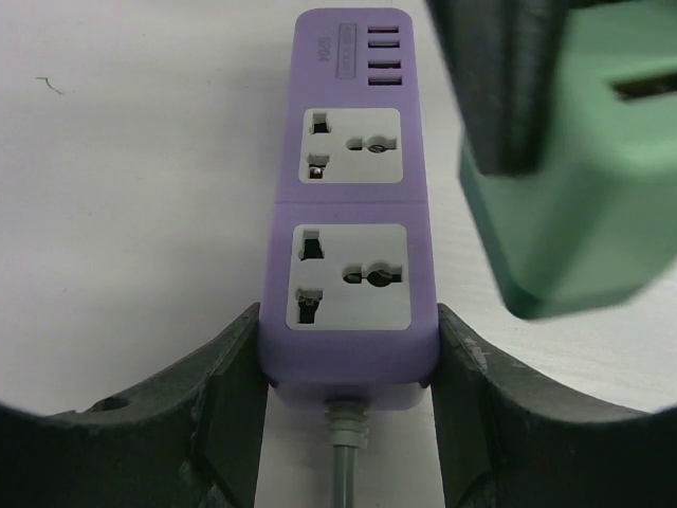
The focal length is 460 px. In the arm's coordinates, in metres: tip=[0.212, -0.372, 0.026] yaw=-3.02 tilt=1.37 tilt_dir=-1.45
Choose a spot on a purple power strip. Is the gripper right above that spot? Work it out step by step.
Purple power strip: pixel (370, 364)
Where the gripper would land: (351, 312)
Gap right in the image ≈ 0.005 m
Gap up in the image ≈ -0.024 m
Image right, in the arm's axes = (cos(yaw), sin(yaw)) = (cos(-3.02), sin(-3.02)) = (-0.993, -0.121)
Image up, in the arm's axes = (-sin(yaw), cos(yaw)) = (0.121, -0.993)
Move = gap right × image right + gap up × image up = 0.005 × (-0.993, -0.121) + (-0.024) × (0.121, -0.993) = (-0.008, 0.023) m
Target = tip + move = (0.212, -0.372) + (-0.008, 0.023) = (0.204, -0.349) m
Length of the move = √((-0.008)² + 0.023²) = 0.024 m
Lined up (within 0.02 m)? 0.024 ≥ 0.02, so no
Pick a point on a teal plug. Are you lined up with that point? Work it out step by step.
Teal plug: pixel (672, 132)
Where the gripper would land: (351, 312)
Gap right in the image ≈ 0.034 m
Gap up in the image ≈ -0.020 m (as if seen from straight overhead; perspective puts the point's pixel above the landing spot)
Image right, in the arm's axes = (cos(yaw), sin(yaw)) = (cos(-3.02), sin(-3.02)) = (-0.993, -0.121)
Image up, in the arm's axes = (-sin(yaw), cos(yaw)) = (0.121, -0.993)
Move = gap right × image right + gap up × image up = 0.034 × (-0.993, -0.121) + (-0.020) × (0.121, -0.993) = (-0.036, 0.016) m
Target = tip + move = (0.212, -0.372) + (-0.036, 0.016) = (0.176, -0.356) m
Length of the move = √((-0.036)² + 0.016²) = 0.039 m
Lined up (within 0.02 m)? 0.039 ≥ 0.02, so no
